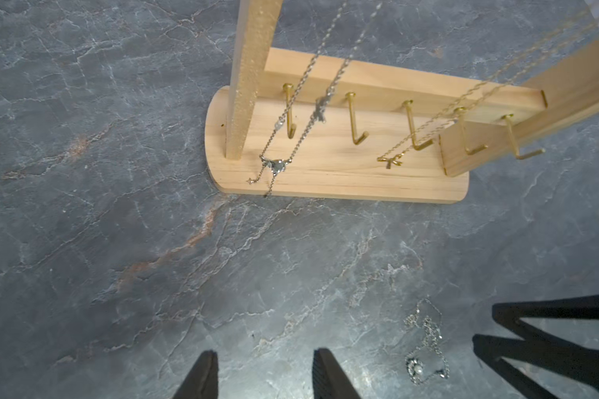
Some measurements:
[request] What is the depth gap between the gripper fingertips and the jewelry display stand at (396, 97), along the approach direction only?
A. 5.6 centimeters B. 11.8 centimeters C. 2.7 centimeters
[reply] B
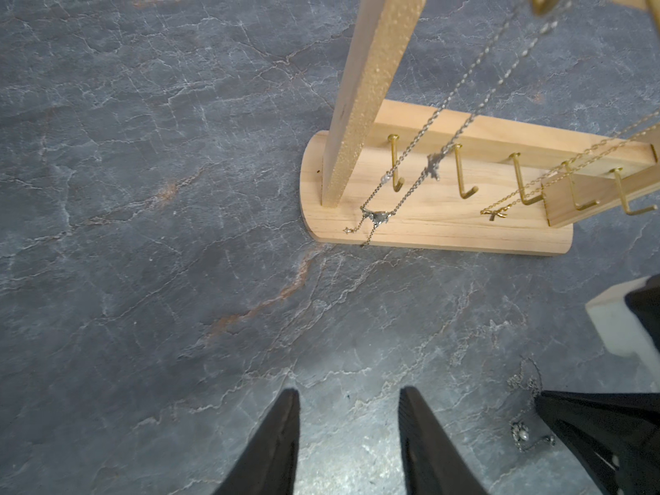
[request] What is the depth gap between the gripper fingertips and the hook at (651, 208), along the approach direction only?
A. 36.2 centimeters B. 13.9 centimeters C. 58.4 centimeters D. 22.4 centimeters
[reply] B
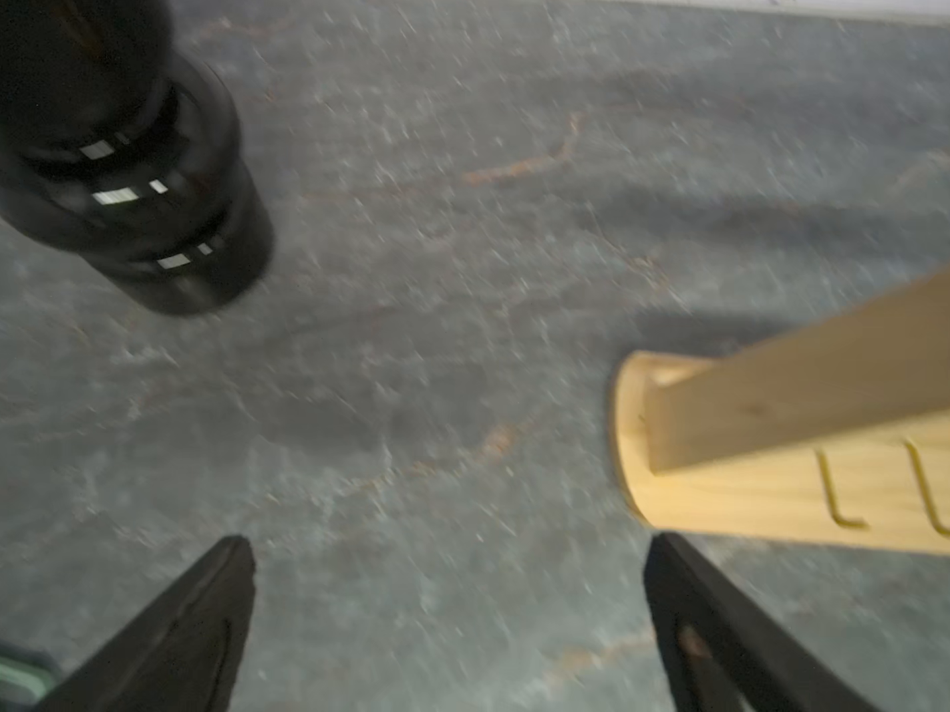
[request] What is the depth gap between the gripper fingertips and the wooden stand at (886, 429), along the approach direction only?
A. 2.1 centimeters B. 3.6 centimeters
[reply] B
